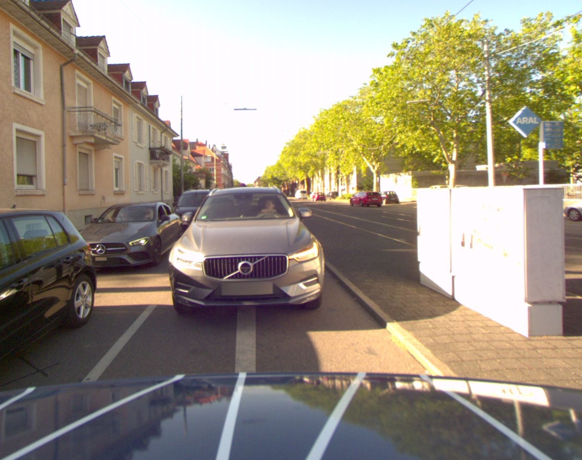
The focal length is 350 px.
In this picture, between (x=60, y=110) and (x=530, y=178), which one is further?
(x=530, y=178)

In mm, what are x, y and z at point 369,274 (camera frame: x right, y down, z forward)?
(1370, 794, 6903)

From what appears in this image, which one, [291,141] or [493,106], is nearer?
[493,106]

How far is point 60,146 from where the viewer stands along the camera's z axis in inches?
491

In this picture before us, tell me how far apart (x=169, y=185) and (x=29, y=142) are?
21.1 m

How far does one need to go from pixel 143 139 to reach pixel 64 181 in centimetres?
1176

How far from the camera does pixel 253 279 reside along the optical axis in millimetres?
3789

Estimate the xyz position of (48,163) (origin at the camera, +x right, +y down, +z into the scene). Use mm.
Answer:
(-8953, -2415, 11671)

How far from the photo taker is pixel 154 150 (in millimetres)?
24998

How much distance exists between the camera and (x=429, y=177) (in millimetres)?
45992

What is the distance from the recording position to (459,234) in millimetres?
4523

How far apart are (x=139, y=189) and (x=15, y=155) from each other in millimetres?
12911

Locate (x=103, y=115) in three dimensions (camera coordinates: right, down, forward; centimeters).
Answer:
(-822, -492, 1396)

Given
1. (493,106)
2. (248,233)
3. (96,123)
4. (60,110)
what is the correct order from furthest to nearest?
(493,106)
(96,123)
(60,110)
(248,233)

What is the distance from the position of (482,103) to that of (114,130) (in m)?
30.5

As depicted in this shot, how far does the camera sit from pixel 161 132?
93.2 feet

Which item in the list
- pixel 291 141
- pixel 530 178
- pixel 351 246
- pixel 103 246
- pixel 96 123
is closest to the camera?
pixel 103 246

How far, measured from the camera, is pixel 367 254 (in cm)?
883

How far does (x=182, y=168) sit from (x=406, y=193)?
2711 cm

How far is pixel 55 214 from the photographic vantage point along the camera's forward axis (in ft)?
40.0

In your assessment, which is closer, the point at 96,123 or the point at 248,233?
the point at 248,233

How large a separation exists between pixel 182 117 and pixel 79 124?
23496mm

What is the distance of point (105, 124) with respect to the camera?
47.3 ft
